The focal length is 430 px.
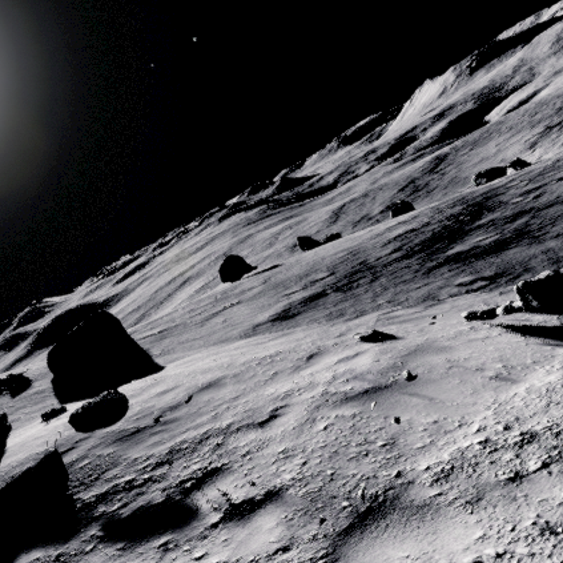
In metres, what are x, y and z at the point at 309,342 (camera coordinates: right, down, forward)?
(0.62, 1.44, 9.68)

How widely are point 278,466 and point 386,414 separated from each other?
55.3 inches

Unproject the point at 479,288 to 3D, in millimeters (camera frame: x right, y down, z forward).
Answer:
(5271, 241, 11767)

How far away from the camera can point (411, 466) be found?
3654 mm

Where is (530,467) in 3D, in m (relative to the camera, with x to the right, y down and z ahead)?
(1.70, 1.29, 2.95)

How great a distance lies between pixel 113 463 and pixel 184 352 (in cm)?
891

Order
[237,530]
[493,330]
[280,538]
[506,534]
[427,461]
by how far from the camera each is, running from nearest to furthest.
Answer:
[506,534]
[280,538]
[237,530]
[427,461]
[493,330]

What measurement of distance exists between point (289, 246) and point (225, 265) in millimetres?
39885

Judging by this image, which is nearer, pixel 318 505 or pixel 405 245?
pixel 318 505

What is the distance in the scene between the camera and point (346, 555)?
2.63 metres

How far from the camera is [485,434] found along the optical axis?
380 cm

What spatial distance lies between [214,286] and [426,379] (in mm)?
70876

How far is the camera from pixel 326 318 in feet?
43.6

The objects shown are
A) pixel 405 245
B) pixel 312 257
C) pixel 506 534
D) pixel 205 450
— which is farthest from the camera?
pixel 312 257

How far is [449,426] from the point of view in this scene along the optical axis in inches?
168

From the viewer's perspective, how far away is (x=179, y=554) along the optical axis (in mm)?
3263

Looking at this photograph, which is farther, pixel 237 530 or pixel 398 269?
pixel 398 269

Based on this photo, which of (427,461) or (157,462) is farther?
(157,462)

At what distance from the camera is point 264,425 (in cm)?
557

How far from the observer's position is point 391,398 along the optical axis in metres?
5.25

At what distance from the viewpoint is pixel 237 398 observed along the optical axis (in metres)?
7.30

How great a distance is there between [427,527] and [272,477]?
1788mm

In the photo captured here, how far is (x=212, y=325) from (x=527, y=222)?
41.0 feet
